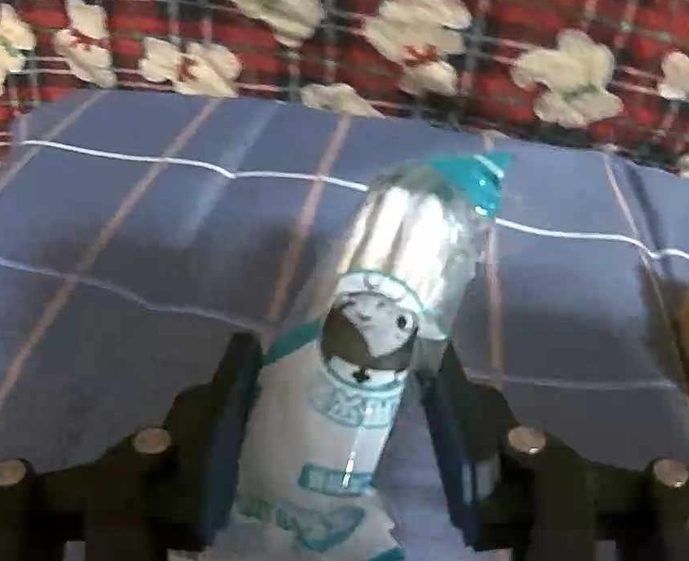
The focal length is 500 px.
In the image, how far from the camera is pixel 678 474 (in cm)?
6.5

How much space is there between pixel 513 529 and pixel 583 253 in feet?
0.65

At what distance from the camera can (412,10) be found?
0.24 m

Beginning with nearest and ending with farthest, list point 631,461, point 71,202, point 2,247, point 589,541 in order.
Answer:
point 589,541 < point 631,461 < point 2,247 < point 71,202

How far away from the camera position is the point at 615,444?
16.2 centimetres

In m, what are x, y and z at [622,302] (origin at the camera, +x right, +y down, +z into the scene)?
(0.133, 0.014, 0.211)

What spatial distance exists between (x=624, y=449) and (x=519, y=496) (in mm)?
123

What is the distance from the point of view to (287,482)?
85 millimetres

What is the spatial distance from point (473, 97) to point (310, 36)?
10.6 centimetres

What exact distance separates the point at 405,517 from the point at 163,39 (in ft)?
1.02

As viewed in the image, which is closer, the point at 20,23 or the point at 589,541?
the point at 589,541

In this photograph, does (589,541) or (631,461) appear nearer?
(589,541)

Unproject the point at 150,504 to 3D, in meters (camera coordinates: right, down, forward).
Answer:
(-0.029, 0.034, 0.065)

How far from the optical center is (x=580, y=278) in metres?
0.22

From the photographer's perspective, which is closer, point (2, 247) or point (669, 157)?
point (2, 247)

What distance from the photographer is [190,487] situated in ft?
0.23

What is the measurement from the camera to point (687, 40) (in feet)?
0.71

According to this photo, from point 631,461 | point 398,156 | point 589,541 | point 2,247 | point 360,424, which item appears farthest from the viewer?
point 398,156

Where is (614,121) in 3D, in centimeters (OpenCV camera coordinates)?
(17.6, -9.9, 27.5)

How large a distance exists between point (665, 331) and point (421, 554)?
153mm

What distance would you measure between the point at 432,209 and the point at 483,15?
19.5cm

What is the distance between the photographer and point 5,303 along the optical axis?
0.18 meters

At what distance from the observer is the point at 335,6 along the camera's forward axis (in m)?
0.25
